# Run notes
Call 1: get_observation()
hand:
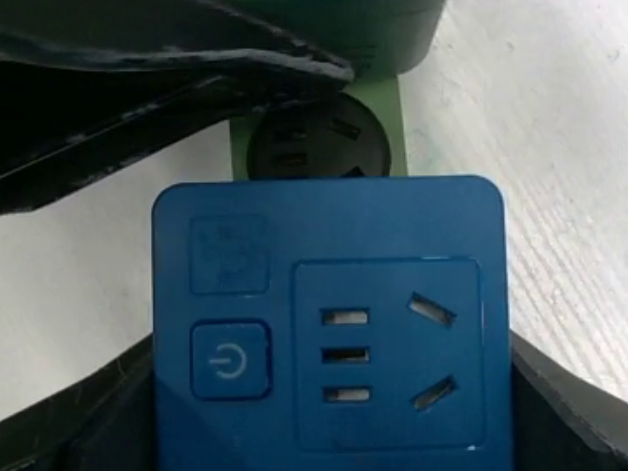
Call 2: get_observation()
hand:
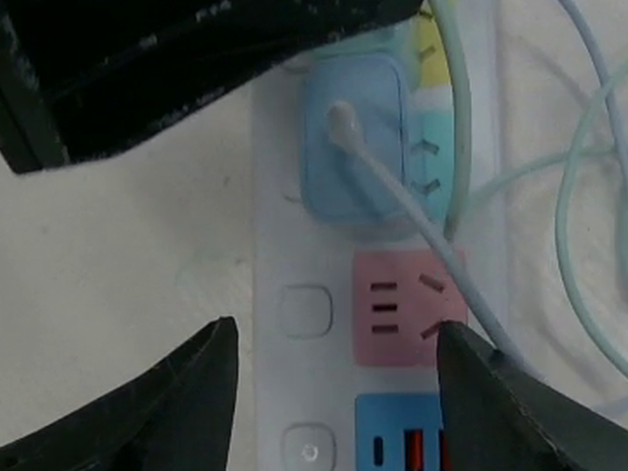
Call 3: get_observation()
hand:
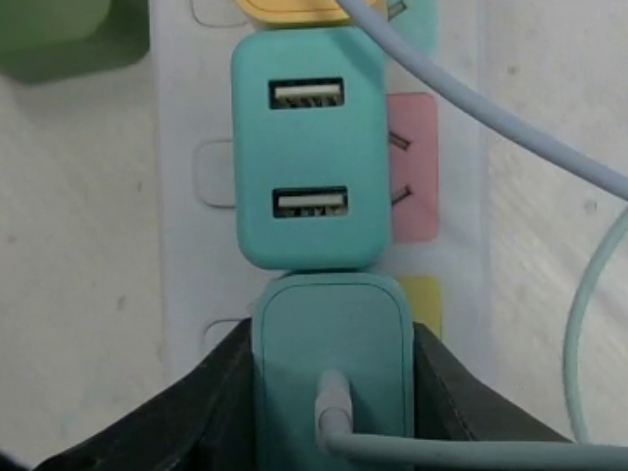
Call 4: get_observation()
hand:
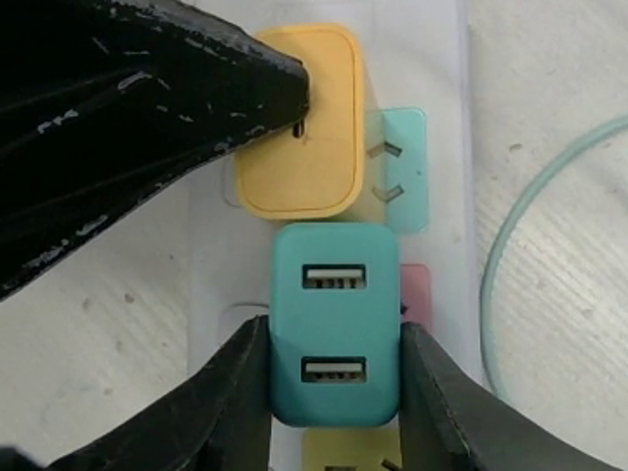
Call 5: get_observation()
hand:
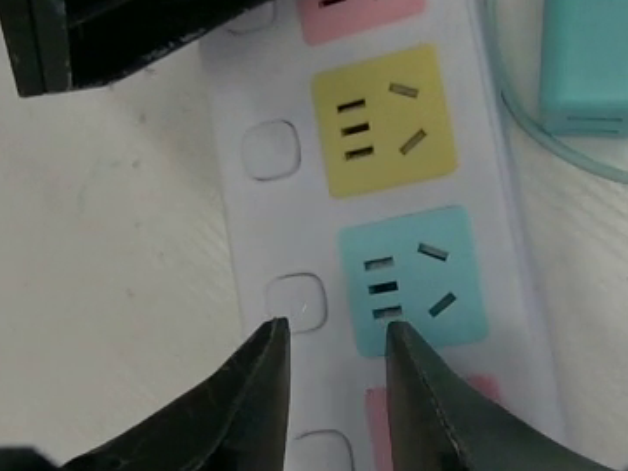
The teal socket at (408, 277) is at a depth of 170 mm.
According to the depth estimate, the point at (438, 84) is 170 mm from the camera.
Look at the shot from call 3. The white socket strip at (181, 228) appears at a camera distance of 162 mm.
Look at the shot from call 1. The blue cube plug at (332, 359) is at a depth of 112 mm.
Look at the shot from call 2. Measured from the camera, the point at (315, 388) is 207 mm away.
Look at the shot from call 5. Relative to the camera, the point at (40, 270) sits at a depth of 248 mm.
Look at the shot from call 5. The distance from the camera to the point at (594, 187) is 184 mm.
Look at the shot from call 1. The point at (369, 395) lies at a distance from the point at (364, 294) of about 16 mm.
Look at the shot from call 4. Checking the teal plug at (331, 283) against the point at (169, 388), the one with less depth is the teal plug at (331, 283).
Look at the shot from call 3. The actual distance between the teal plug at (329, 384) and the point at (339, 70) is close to 53 mm.
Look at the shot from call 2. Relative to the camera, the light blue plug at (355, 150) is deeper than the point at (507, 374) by 54 mm.
